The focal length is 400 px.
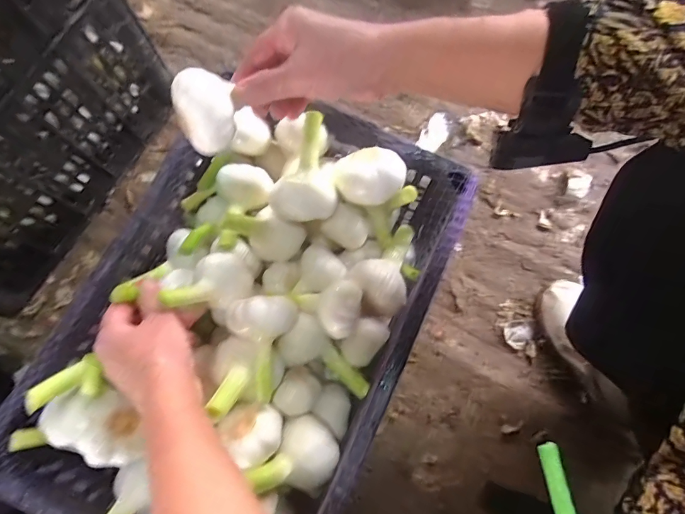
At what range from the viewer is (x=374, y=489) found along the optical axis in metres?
0.54

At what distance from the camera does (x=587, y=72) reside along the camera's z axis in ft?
0.82

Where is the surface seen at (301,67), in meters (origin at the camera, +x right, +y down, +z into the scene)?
(-0.029, -0.134, 0.282)

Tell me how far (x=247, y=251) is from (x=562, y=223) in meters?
0.48

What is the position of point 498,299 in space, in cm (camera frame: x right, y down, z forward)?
(23.2, 6.3, 59.3)

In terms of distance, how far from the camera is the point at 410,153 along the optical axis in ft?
1.29

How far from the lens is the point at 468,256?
0.60 meters

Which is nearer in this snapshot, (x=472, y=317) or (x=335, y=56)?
(x=335, y=56)

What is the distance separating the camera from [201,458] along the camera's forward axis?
240mm

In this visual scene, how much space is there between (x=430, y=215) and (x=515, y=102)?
140 millimetres

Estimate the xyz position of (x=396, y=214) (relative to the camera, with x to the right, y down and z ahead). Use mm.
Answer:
(59, -46, 428)

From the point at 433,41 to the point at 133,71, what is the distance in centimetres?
47.4

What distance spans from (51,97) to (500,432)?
2.342 ft

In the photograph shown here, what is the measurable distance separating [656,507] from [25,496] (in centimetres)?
44.9

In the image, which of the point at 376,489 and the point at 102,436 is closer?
the point at 102,436

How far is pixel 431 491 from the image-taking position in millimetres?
536

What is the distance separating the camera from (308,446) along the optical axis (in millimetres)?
360

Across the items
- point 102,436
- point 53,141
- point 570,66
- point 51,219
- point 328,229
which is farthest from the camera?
point 51,219

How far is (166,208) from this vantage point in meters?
0.42

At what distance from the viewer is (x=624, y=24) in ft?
0.78

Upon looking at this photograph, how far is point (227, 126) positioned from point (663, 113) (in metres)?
0.28

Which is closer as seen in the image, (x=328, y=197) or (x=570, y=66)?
(x=570, y=66)

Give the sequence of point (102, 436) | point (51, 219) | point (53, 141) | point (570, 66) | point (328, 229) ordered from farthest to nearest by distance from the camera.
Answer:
point (51, 219) > point (53, 141) > point (328, 229) > point (102, 436) > point (570, 66)
